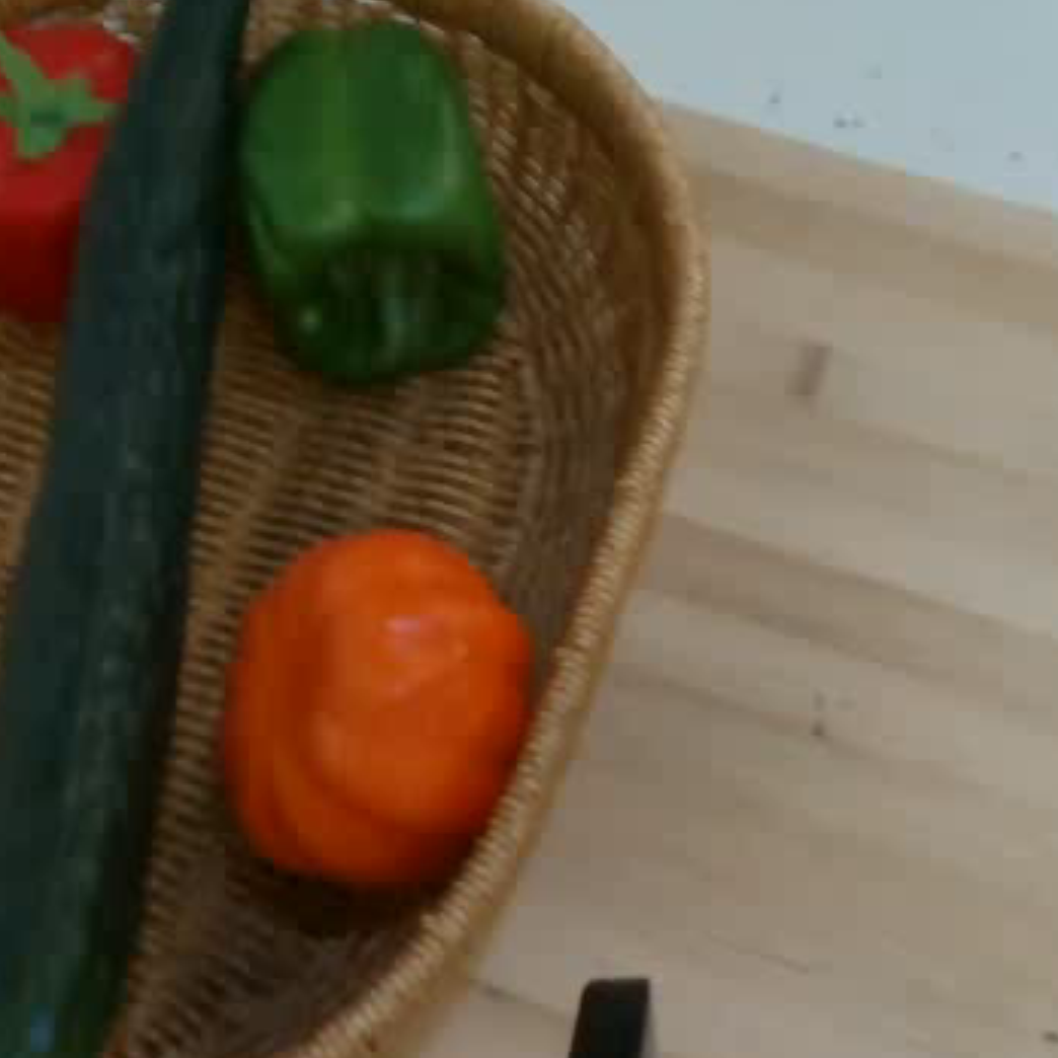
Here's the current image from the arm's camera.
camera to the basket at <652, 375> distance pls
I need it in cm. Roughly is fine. 46 centimeters.
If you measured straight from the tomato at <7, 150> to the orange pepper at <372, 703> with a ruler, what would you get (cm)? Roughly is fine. 19 centimeters.
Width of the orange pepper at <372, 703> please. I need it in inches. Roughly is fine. 3 inches.
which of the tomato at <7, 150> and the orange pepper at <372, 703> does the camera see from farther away The tomato.
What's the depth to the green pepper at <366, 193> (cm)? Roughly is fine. 47 centimeters.
